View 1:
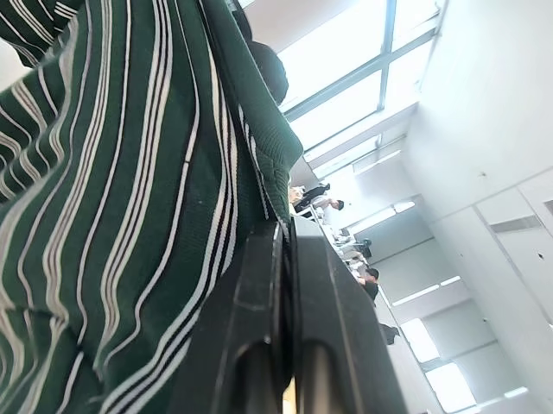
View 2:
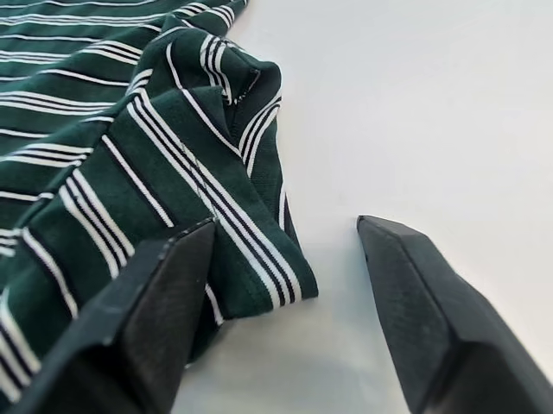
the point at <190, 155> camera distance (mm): 104
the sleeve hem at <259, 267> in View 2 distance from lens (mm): 92
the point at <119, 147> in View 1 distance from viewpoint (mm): 124
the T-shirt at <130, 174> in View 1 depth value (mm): 119
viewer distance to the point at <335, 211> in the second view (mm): 106
